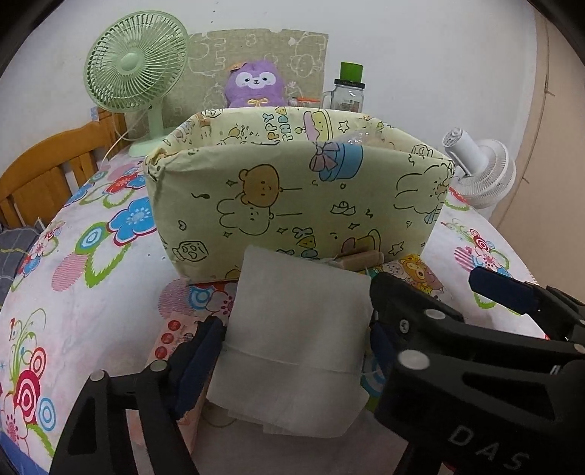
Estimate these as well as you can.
closer one? the spot at (x=291, y=210) / the spot at (x=292, y=319)
Reply in plain English. -> The spot at (x=292, y=319).
Camera distance of the bin at (x=293, y=197)? Reply in plain English. -> 12.0 cm, roughly.
How far is the bin at (x=293, y=197) from the spot at (x=313, y=377)? Reply in plain English. -> It's about 9.0 cm.
